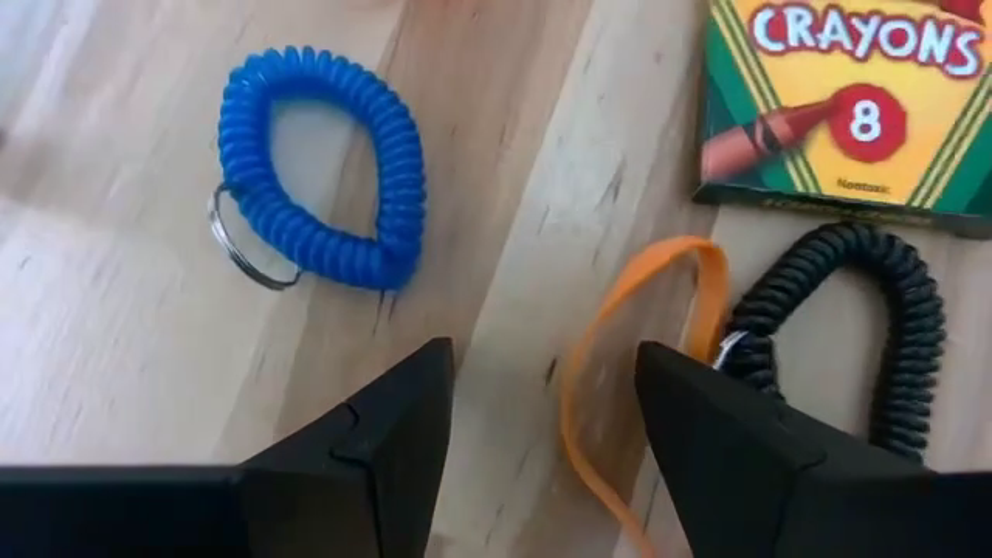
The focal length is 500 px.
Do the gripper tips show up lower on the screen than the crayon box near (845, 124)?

yes

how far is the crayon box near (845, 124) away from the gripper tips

3.3 inches

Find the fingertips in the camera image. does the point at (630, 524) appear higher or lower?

lower

